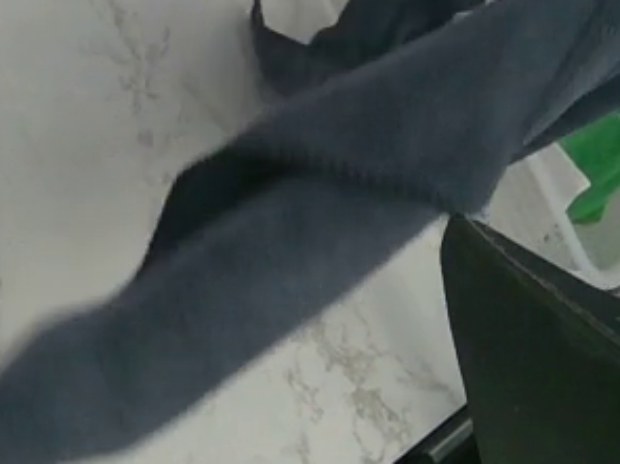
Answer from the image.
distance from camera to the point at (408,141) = 24.1 cm
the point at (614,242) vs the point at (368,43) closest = the point at (368,43)
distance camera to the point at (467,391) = 14.3 cm
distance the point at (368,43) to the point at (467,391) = 50.3 cm
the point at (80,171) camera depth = 51.6 cm
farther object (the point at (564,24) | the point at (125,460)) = the point at (125,460)
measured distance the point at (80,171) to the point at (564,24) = 34.4 cm
